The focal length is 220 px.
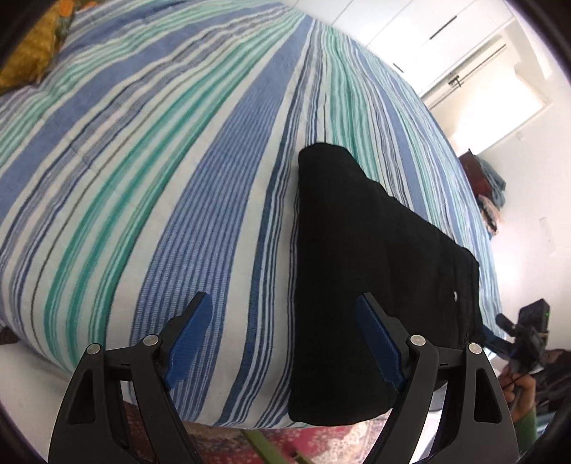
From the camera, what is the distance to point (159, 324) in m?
0.111

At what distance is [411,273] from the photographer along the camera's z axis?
0.173 m

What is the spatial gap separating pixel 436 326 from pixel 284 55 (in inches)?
20.37

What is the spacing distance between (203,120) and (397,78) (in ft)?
4.659

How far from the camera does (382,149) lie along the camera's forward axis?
1.187ft

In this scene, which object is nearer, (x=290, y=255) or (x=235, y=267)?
(x=235, y=267)

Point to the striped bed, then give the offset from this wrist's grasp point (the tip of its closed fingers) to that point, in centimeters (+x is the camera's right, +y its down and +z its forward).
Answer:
(178,150), offset (-9.1, -11.1, 3.7)

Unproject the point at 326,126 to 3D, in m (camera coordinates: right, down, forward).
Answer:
(0.065, -0.165, 0.295)

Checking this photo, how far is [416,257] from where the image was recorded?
0.602 ft

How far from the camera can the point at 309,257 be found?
0.159 metres

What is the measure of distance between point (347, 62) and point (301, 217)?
2.324 ft

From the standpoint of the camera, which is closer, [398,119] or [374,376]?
[374,376]

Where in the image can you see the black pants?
(370, 278)

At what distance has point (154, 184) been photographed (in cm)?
14.5

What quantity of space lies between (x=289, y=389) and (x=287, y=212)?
14.6 cm

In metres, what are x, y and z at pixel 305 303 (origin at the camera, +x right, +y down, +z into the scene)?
(0.015, 0.045, 0.141)

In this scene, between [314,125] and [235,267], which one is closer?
[235,267]

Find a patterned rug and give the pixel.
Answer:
(321, 443)

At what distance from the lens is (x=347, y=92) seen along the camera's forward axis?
394 millimetres

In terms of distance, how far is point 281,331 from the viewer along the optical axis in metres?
0.143
